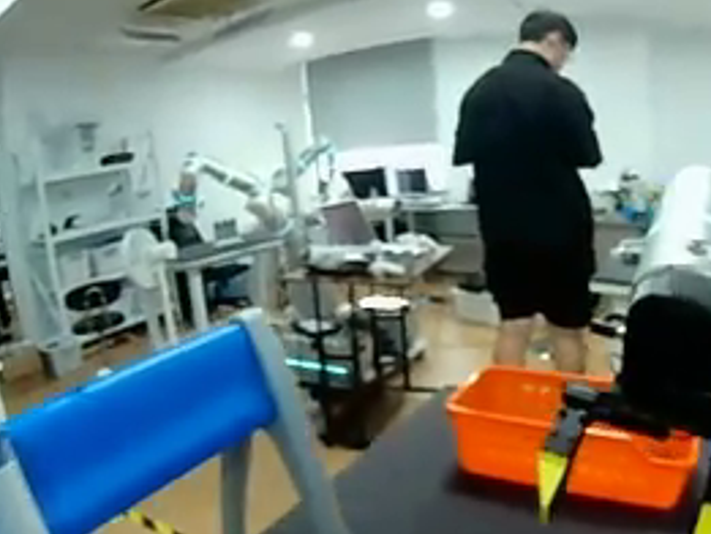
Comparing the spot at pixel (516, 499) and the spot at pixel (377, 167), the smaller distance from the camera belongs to the spot at pixel (516, 499).
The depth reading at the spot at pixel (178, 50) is 16.3 ft.
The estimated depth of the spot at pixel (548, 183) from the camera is 5.8 ft.
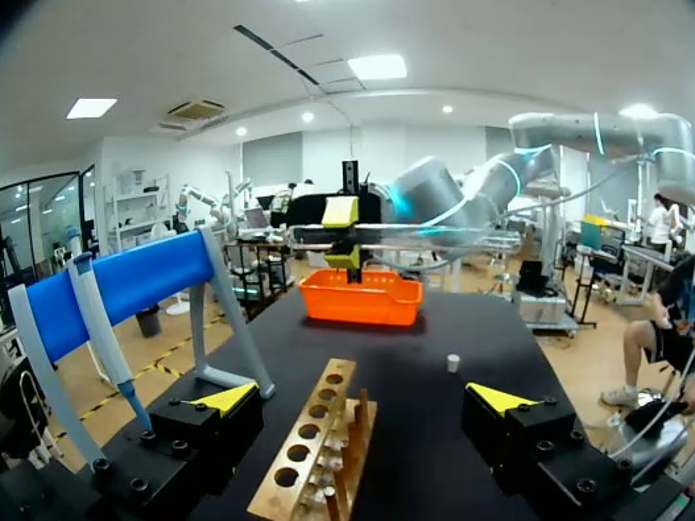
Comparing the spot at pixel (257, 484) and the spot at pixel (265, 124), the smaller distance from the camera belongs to the spot at pixel (257, 484).
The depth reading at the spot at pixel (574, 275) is 11.1 ft.
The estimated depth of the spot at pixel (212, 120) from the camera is 13.1 ft.
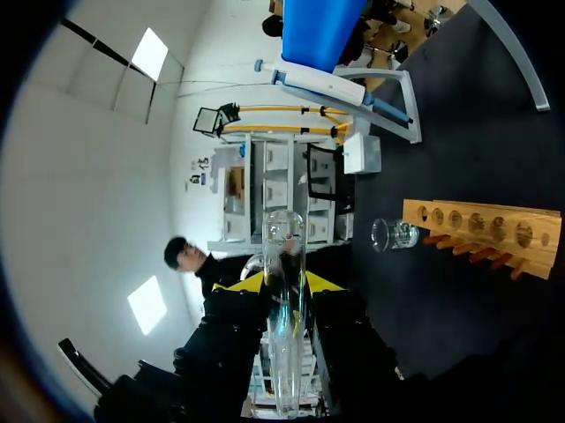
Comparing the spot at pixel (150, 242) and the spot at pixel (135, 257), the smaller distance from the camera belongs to the spot at pixel (135, 257).
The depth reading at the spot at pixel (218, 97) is 6.9 ft.
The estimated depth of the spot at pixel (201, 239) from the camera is 7.7 ft.
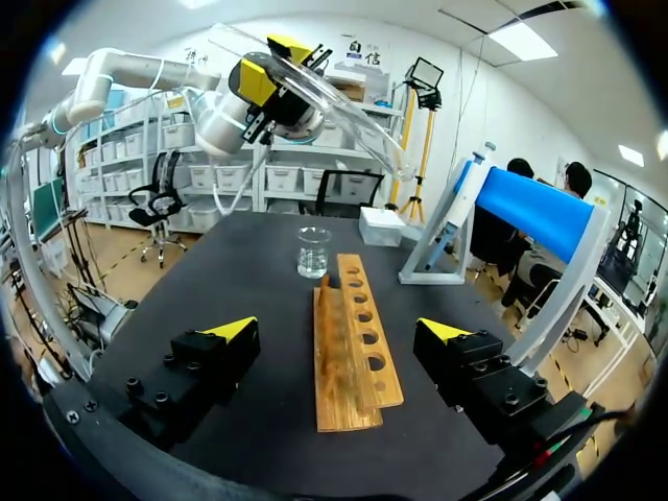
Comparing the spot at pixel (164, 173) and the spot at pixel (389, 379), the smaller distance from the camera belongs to the spot at pixel (389, 379).
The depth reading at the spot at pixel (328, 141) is 5.4 ft.
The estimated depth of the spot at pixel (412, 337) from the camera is 1.0 ft.
